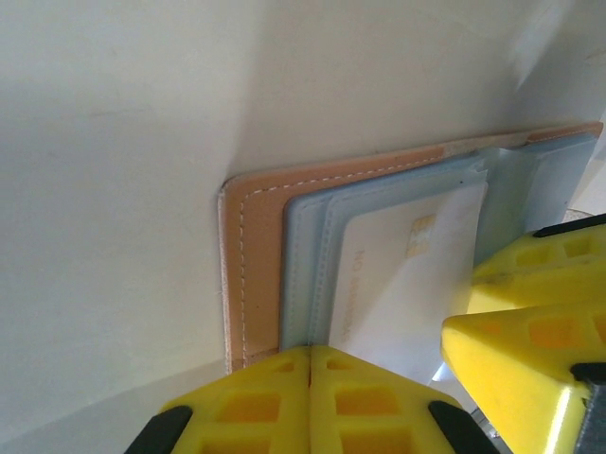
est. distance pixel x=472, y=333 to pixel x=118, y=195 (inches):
4
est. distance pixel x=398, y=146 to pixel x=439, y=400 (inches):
2
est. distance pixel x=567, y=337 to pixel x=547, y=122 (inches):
3
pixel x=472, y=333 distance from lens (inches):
4
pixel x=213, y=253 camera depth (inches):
3
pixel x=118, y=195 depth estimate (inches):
2
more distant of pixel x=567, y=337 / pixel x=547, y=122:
pixel x=547, y=122
